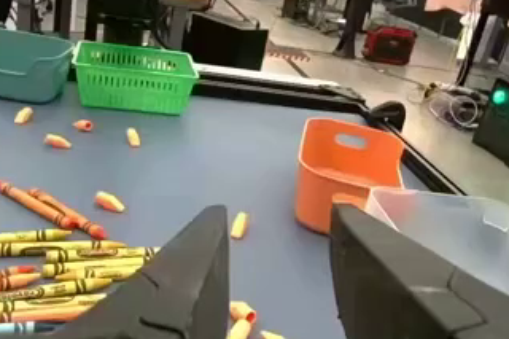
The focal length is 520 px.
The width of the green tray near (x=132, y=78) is 137 millimetres.
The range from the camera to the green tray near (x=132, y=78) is 624 millimetres.
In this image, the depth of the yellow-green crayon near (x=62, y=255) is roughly 353 millimetres.
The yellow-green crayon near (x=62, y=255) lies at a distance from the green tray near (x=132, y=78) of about 313 millimetres.
